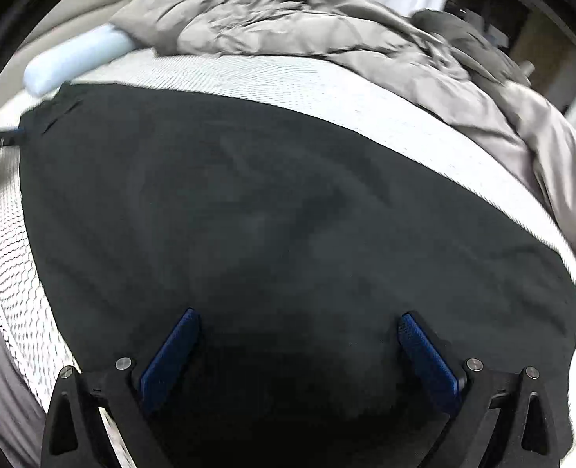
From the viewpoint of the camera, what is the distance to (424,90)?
40.4cm

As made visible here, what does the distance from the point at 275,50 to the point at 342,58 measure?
16.9 centimetres

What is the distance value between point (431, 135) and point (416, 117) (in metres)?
0.063

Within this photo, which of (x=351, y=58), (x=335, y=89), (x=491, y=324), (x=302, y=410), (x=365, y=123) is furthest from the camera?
(x=351, y=58)

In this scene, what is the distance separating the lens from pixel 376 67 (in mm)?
450

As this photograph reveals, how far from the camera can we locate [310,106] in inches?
12.30

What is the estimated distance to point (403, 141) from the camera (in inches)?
11.60

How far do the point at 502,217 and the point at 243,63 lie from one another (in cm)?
55.2

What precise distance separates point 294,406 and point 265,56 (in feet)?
2.187

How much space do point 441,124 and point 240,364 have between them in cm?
53.6

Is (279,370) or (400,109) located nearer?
(279,370)

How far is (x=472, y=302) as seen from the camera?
0.431 ft

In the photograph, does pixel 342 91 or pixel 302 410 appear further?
pixel 342 91

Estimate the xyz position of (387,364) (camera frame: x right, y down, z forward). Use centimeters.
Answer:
(5.0, 6.6, 10.3)

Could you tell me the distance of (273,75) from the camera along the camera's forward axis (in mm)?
387

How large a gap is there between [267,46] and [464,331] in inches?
26.61

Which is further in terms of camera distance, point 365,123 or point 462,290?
point 365,123

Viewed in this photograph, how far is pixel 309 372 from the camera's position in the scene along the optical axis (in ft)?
0.324

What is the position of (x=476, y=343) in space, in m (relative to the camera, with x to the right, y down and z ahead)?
(0.124, 0.071, 0.111)

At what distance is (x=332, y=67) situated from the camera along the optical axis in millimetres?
475

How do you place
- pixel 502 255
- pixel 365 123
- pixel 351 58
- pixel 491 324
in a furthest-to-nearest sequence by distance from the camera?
1. pixel 351 58
2. pixel 365 123
3. pixel 502 255
4. pixel 491 324

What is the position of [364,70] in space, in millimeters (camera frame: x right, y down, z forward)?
(177, -397, 464)

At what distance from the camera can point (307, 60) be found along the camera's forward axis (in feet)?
1.616
